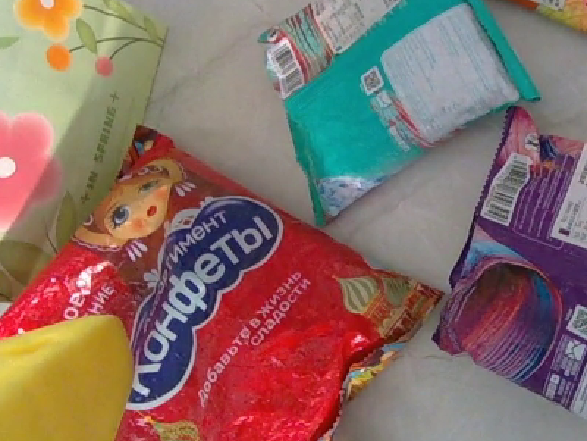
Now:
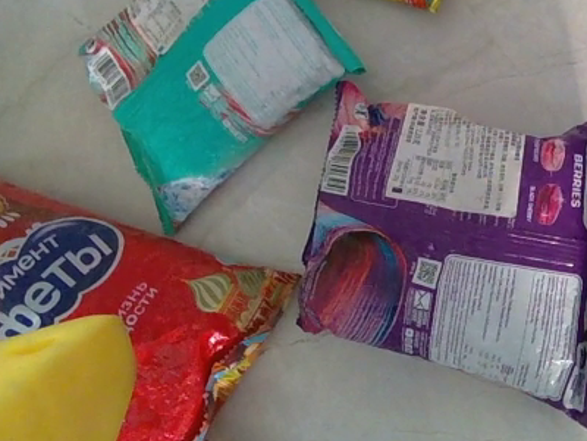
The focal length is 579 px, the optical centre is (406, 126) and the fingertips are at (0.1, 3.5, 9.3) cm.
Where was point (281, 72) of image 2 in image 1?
[455, 89]
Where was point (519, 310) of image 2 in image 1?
out of view
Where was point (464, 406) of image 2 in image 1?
out of view
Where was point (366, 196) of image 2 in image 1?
[529, 231]
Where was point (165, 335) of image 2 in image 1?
[312, 327]
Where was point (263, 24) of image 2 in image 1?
[444, 39]
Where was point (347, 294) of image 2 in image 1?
[494, 326]
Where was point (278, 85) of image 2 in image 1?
[450, 102]
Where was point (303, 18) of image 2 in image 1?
[485, 38]
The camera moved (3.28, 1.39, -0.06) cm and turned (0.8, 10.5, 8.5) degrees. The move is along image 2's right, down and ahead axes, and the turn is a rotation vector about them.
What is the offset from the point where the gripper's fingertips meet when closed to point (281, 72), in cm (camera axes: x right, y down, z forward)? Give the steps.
Same point in image 1: (455, 89)
Lens distortion: small
Corrected for the turn = (455, 89) rotated by (-0.8, -10.5, -8.5) degrees = (344, 98)
Shift in x = 344 - 281 = 63 px
Pixels from centre = 344 - 406 = -62 px
Depth = (focal length * move right - pixels from centre * move ahead) / shift = (579 * 3.28 - (-62) * (-0.06)) / 63 = (1899.12 - 3.72) / 63 = 1895.4 / 63 = 30.1 cm
Right of the camera = (x - centre x) * depth / focal length = (281 - 406) * 30.1 / 579 = -6.5 cm
Down from the camera = (y - centre y) * depth / focal length = (72 - 126) * 30.1 / 579 = -2.8 cm
Offset = (right, down, depth) - fingertips = (-6.5, -2.8, 30.1) - (0.1, 3.5, 9.3) = (-6.6, -6.3, 20.8) cm
Between the fingers? no
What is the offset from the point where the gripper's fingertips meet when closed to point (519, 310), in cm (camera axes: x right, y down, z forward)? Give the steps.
Same point in image 1: out of view, so can't triangulate
Depth by eye ≈ 24.6 cm
Right of the camera = (x - centre x) * depth / focal length = (519 - 406) * 24.6 / 579 = 4.8 cm
Down from the camera = (y - centre y) * depth / focal length = (310 - 126) * 24.6 / 579 = 7.8 cm
Offset = (right, down, depth) - fingertips = (4.8, 7.8, 24.6) - (0.1, 3.5, 9.3) = (4.7, 4.3, 15.3) cm
Between the fingers? no
